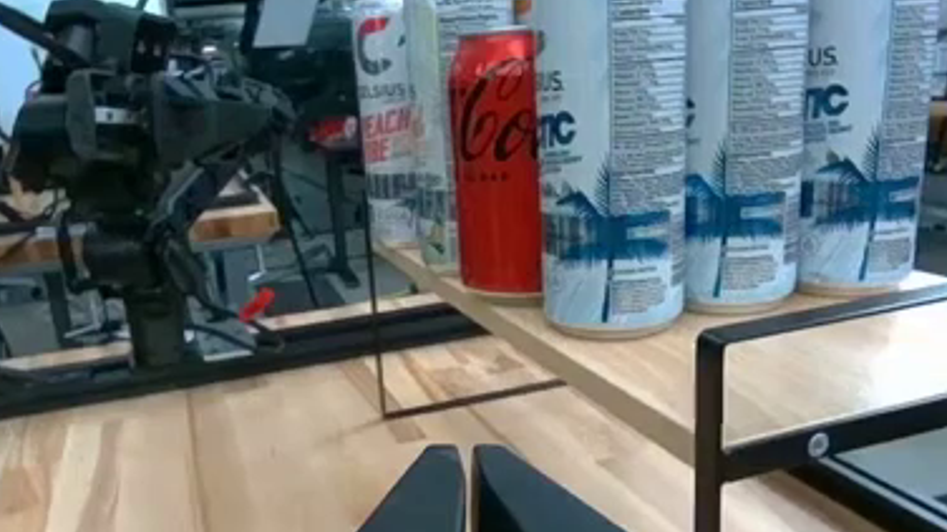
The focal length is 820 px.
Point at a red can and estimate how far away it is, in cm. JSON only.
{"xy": [492, 71], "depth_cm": 34.7}
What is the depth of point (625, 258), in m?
0.312
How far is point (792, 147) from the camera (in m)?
0.317
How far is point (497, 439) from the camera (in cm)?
57.1
